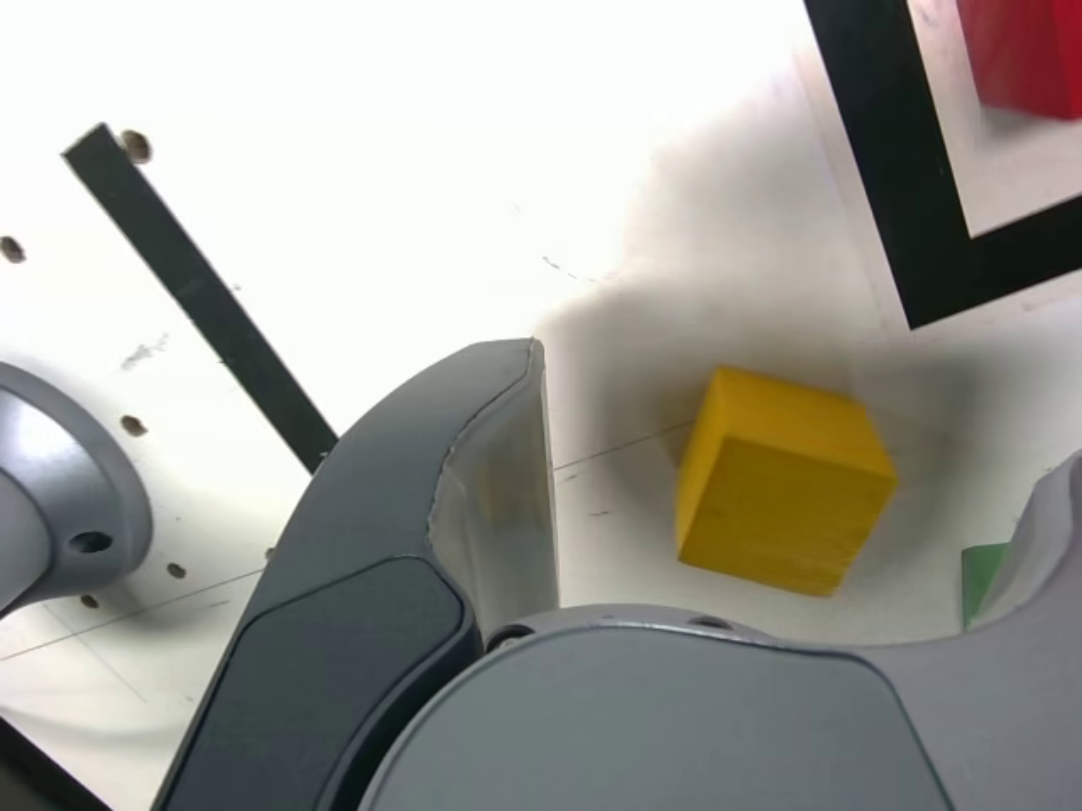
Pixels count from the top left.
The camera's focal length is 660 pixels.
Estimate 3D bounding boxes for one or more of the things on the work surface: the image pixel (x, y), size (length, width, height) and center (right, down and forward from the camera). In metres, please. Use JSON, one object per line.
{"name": "yellow cube", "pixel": [781, 485], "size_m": [0.041, 0.038, 0.041], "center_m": [0.060, 0.017, 0.174]}

